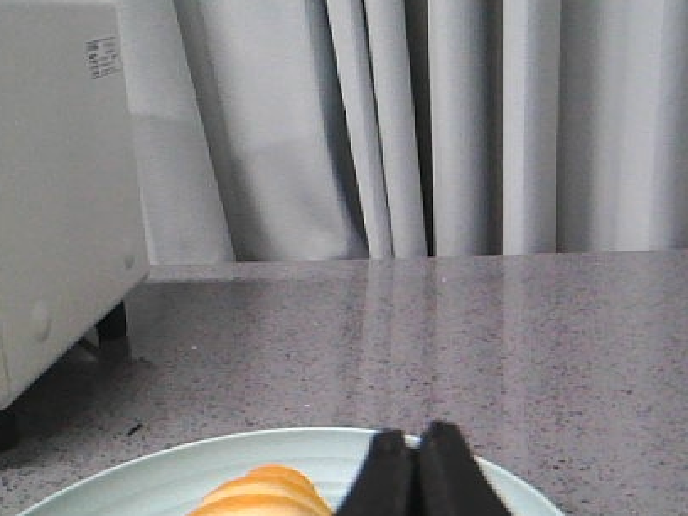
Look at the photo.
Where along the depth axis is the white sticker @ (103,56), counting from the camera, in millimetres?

Looks like 484 millimetres.

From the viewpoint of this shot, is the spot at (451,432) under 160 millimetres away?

yes

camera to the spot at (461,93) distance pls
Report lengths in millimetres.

It's about 651 millimetres away.

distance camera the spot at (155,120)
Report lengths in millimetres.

Roughly 662 millimetres.

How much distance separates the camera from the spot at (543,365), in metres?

The camera is 0.449 metres from the spot at (543,365).

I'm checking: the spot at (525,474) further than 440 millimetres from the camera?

no

